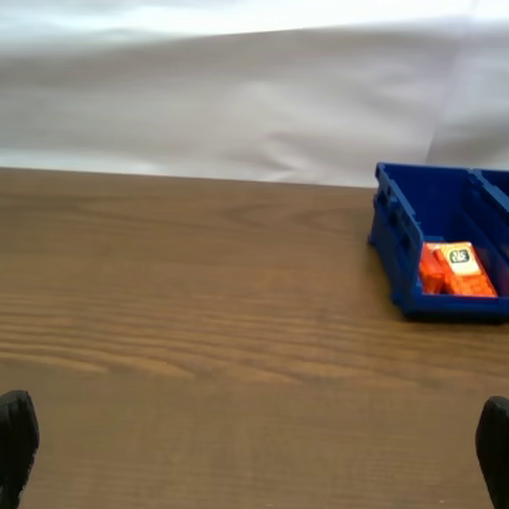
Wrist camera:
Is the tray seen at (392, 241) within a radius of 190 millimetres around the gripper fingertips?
No
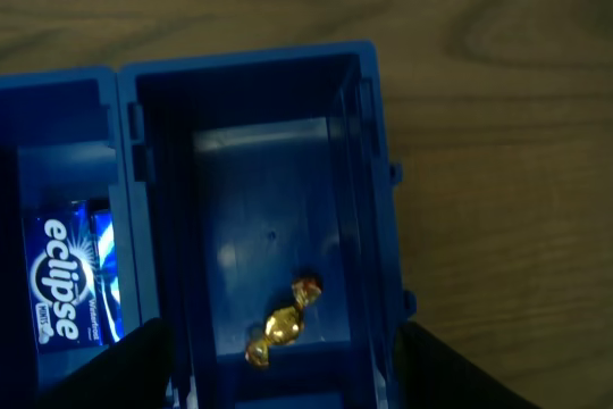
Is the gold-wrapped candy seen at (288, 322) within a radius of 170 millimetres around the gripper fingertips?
Yes
